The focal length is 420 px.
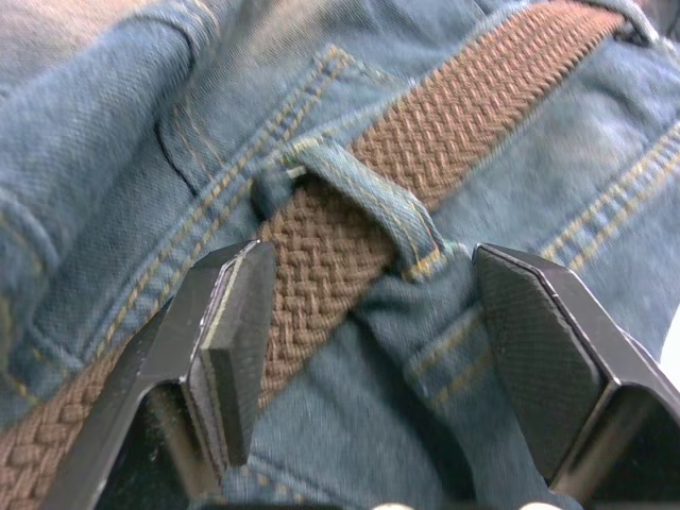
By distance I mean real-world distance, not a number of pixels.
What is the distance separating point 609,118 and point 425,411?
0.350ft

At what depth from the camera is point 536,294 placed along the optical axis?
73 mm

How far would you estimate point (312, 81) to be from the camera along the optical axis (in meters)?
0.130

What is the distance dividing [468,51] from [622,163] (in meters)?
0.056

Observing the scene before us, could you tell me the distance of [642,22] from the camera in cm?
14.1

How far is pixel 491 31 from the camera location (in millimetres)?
126

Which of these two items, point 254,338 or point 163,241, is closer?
point 254,338

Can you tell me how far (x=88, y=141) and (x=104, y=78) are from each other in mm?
15

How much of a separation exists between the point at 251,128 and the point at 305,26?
0.153 ft

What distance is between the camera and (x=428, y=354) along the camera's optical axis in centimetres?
9.0

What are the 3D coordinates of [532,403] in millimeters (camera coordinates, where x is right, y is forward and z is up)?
(35, 73, -26)

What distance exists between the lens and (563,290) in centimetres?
7.1

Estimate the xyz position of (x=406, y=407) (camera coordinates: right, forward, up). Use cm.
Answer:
(1.5, 9.4, -3.5)

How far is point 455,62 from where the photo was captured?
120 mm

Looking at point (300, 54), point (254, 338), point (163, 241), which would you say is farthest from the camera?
point (300, 54)

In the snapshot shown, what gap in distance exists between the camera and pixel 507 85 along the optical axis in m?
0.119

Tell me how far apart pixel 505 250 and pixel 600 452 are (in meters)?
0.042

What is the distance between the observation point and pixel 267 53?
0.430 feet

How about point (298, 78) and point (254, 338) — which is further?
point (298, 78)

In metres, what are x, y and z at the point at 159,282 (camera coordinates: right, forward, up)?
(-0.042, 0.098, -0.006)

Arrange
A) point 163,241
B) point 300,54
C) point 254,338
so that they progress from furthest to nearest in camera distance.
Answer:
point 300,54, point 163,241, point 254,338

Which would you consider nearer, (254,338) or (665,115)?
(254,338)

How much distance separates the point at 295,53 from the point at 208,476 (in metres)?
0.122
